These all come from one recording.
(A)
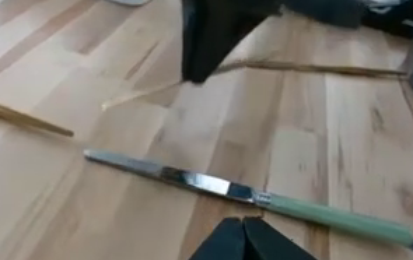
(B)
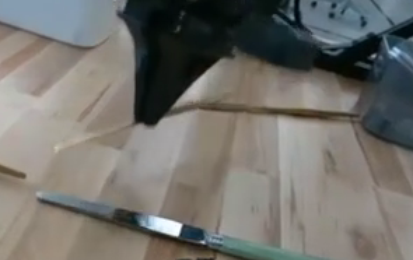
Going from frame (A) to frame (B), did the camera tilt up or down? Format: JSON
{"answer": "up"}
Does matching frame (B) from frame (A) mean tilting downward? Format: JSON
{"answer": "no"}
